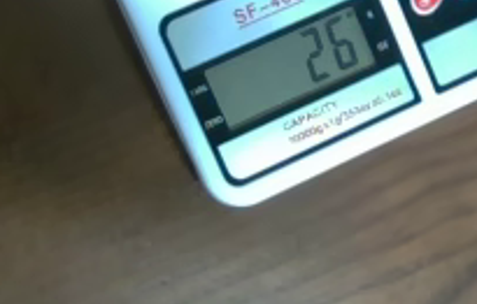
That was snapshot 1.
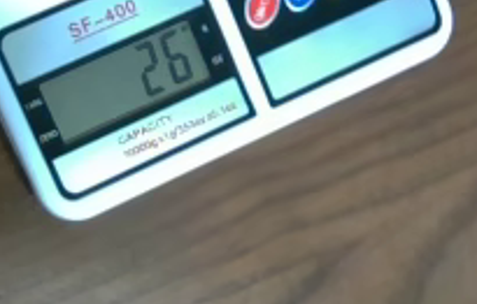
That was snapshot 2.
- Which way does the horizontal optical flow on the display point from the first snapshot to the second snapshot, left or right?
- left
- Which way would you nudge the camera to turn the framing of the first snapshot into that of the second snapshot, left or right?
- right
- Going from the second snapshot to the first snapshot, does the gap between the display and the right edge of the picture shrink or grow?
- shrink
